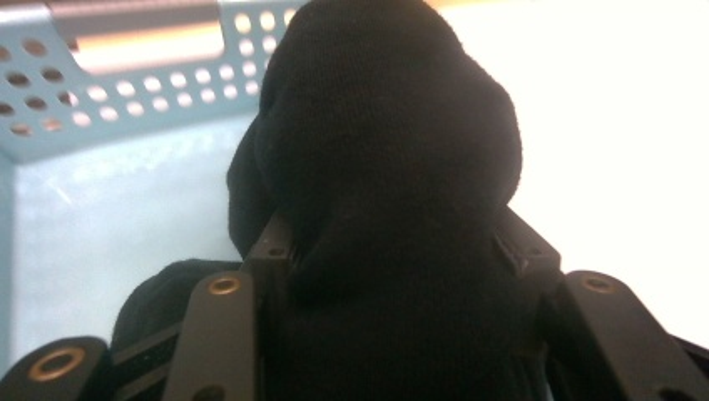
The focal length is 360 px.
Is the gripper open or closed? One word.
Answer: Closed
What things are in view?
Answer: A bunched black cloth held by a gripper, and a light blue plastic basket with round holes in its side.
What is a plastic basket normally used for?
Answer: Holding or carrying things
Taking the black cloth at (393, 126) as the closer one, how much farther is the point at (126, 82)? [cm] Tell me briefly.
Answer: That's about 14.3 cm.
